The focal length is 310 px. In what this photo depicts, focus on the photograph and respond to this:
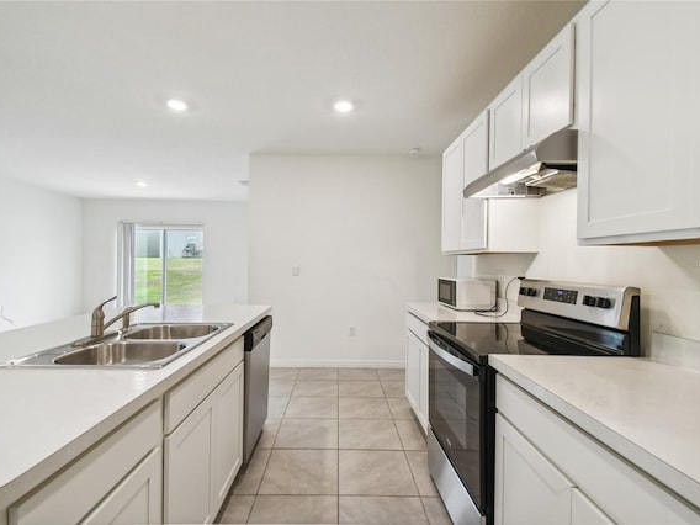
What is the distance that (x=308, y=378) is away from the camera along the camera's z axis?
11.1 feet

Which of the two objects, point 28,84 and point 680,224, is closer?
point 680,224

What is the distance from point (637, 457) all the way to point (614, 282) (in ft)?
3.50

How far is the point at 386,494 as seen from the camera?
1712 mm

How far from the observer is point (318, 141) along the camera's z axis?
3297 mm

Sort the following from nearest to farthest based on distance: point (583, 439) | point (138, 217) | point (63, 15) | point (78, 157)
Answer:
point (583, 439), point (63, 15), point (78, 157), point (138, 217)

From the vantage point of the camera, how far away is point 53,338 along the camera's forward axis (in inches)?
51.5

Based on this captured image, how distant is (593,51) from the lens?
117cm

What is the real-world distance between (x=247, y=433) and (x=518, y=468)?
1.37m

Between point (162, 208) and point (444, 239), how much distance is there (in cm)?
609

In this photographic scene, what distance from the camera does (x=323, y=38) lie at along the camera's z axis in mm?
1764

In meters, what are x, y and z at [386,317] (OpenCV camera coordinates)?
(0.43, 0.66, 3.80)

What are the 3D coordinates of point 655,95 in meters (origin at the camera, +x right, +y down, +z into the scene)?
(0.88, -0.49, 0.94)

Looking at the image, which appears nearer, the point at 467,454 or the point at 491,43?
the point at 467,454

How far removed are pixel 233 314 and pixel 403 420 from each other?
5.17 feet

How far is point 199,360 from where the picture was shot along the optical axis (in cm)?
113

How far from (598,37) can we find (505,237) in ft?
3.60

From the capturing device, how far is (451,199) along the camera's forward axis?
8.41ft

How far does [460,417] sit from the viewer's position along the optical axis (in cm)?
141

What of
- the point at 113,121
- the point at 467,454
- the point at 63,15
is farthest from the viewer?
the point at 113,121

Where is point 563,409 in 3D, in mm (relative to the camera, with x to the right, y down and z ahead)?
(554, 383, 832)

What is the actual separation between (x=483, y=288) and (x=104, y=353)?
2327 millimetres

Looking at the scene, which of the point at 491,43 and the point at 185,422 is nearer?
the point at 185,422
